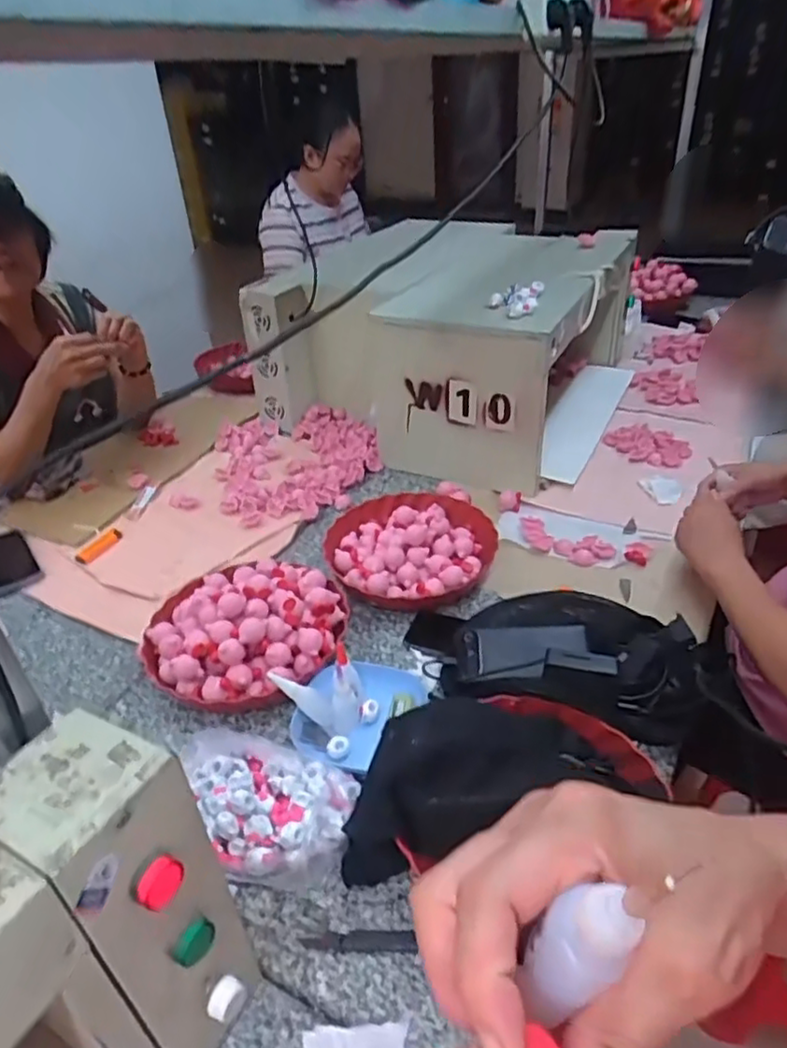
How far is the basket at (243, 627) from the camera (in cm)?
82.1
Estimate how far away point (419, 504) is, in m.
0.92
